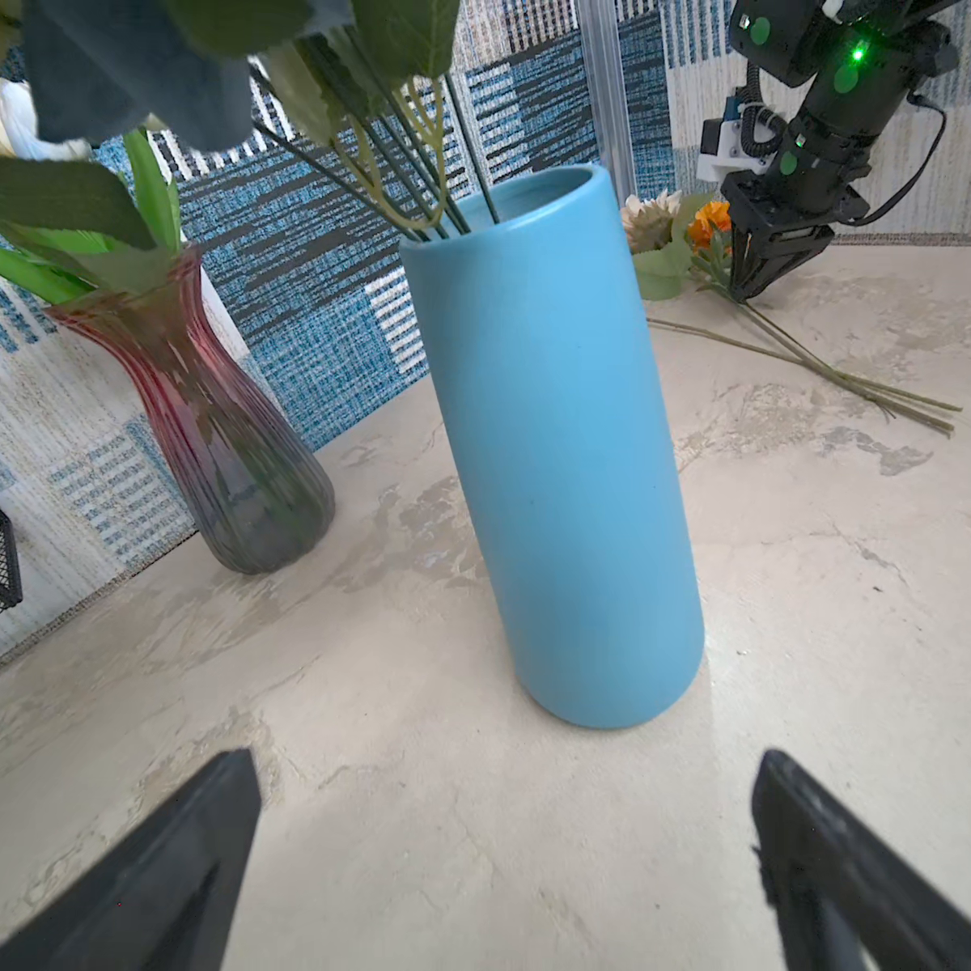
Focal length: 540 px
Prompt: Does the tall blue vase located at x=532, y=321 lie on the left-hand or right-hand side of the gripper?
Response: right

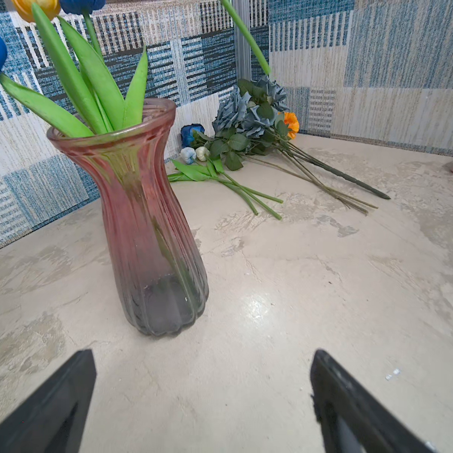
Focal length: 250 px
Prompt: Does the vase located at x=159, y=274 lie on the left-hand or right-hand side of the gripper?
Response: left

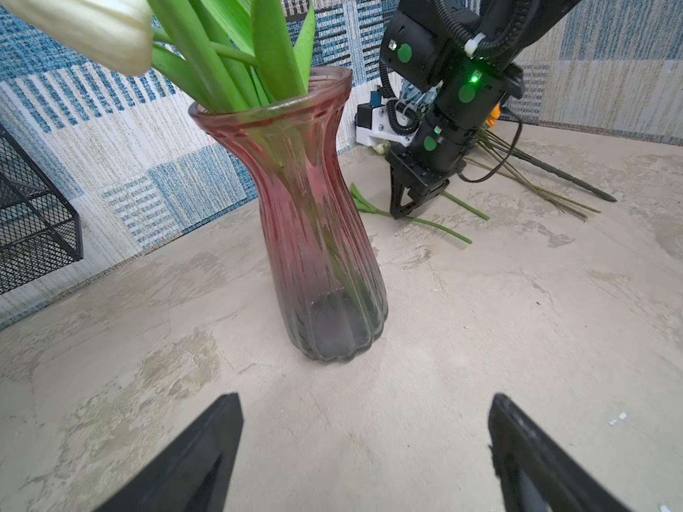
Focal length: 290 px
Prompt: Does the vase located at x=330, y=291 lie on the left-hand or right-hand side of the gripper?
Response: left

